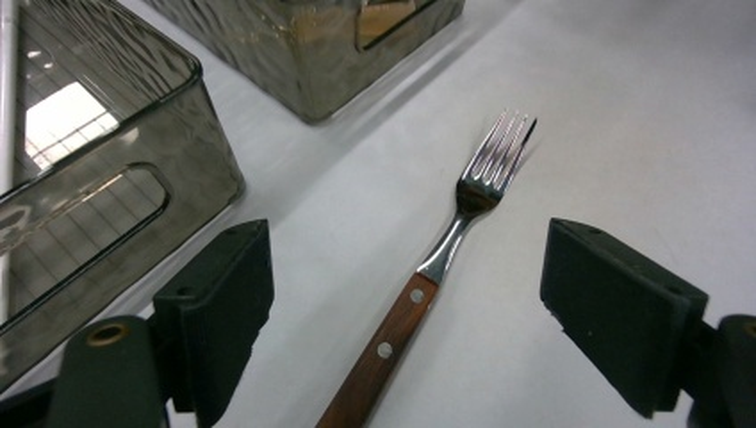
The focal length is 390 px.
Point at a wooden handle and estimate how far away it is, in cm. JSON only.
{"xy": [361, 402], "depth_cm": 14.8}
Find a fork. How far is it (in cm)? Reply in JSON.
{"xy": [487, 177], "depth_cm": 20.8}
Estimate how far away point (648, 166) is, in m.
0.217
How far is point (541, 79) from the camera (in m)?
0.247
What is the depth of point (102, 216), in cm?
18.5
